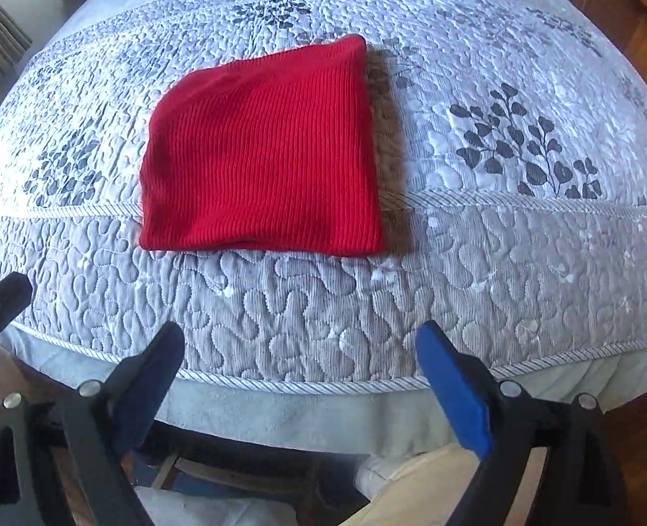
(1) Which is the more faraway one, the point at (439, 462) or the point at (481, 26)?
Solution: point at (481, 26)
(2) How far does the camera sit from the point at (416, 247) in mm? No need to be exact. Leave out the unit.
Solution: 252
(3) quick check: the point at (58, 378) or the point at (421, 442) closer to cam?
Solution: point at (421, 442)
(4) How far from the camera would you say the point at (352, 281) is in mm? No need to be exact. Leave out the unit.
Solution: 250
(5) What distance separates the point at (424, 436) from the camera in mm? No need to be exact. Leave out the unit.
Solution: 218
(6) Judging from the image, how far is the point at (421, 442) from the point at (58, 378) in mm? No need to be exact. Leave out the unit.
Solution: 398
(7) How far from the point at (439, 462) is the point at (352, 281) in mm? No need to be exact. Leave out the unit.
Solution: 171
